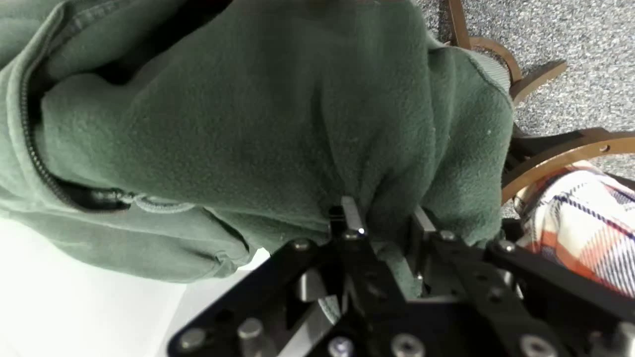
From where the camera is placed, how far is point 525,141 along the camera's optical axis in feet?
1.62

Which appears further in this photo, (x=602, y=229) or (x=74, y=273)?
(x=74, y=273)

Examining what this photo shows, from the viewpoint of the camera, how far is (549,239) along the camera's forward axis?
244 mm

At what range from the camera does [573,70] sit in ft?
2.77

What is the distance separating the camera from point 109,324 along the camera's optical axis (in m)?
0.53

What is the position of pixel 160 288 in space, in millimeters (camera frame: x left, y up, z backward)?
(308, -226, -692)

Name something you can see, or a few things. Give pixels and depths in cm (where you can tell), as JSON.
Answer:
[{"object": "grey carpet", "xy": [595, 89], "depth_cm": 86.9}, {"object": "green garment", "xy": [248, 129], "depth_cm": 16.0}, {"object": "plaid shirt", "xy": [580, 218], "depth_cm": 21.7}, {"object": "zip", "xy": [32, 153]}]

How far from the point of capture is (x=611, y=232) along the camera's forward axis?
202 millimetres

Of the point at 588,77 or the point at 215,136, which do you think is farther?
the point at 588,77

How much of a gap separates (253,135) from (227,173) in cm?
2.2

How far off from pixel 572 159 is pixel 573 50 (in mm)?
651

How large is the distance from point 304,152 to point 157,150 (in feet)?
0.22

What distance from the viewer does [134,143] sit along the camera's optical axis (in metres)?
0.15

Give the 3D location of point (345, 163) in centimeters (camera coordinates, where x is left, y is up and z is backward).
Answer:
(-1.5, 0.6, -15.5)

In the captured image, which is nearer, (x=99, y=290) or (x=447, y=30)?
(x=99, y=290)

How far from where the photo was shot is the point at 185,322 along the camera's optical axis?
72.5 centimetres

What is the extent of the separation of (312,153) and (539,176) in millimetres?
323

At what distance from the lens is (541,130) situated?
3.072 ft
